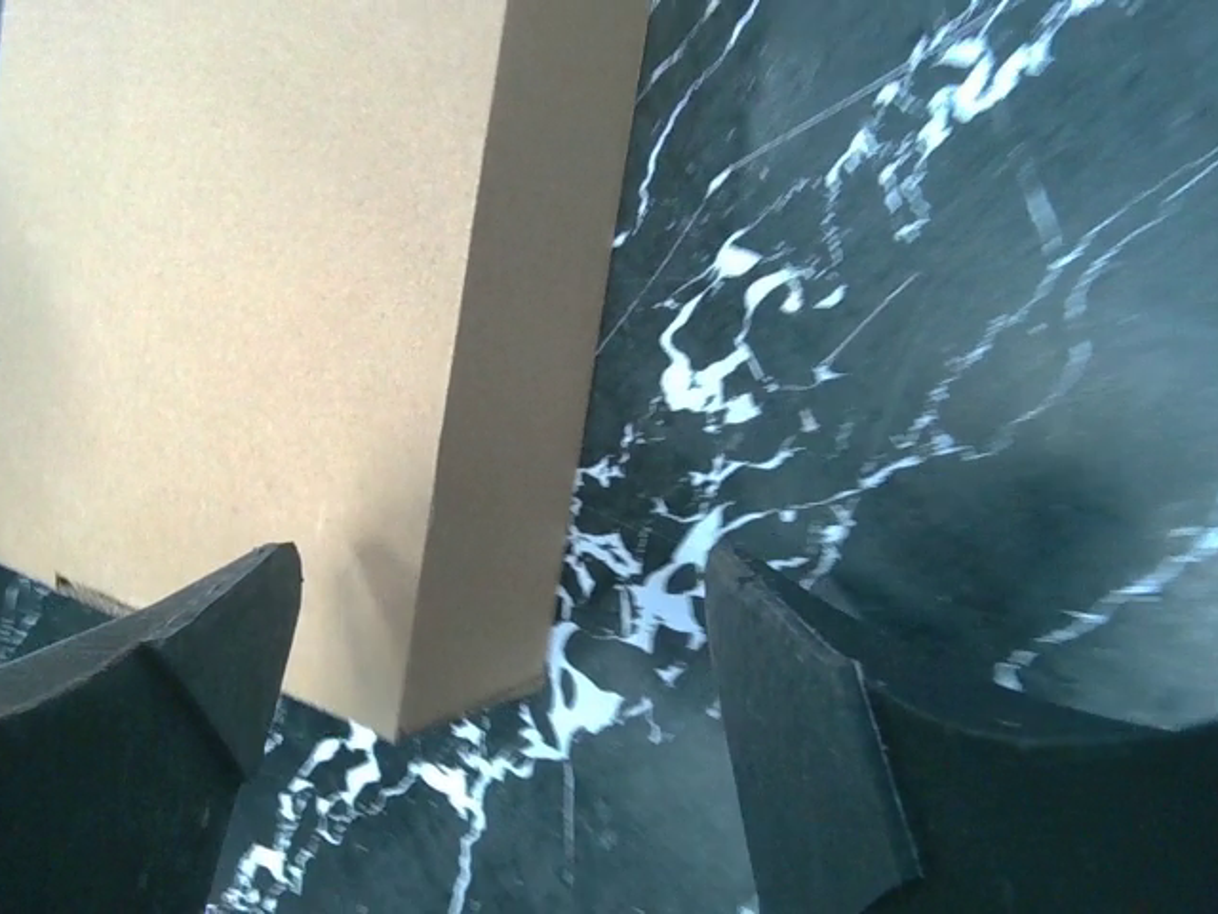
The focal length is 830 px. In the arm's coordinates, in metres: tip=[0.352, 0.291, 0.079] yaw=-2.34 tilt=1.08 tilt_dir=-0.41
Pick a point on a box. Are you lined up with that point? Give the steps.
Box: at (305, 179)
Spot straight below the gripper: (641, 557)
Error right in the picture ≈ -0.047 m
Error up in the picture ≈ 0.081 m
Picture right, in the arm's axes = (cos(yaw), sin(yaw)) = (cos(-2.34), sin(-2.34)) = (-0.696, -0.718)
Picture up, in the arm's axes = (-sin(yaw), cos(yaw)) = (0.718, -0.696)
Move = error right * picture right + error up * picture up = -0.047 * (-0.696, -0.718) + 0.081 * (0.718, -0.696) = (0.091, -0.023) m
Target = tip + move = (0.352, 0.291) + (0.091, -0.023) = (0.443, 0.268) m
Length of the move = sqrt(0.091^2 + (-0.023)^2) = 0.094 m
Lined up (within 0.02 m)? 0.094 >= 0.02, so no
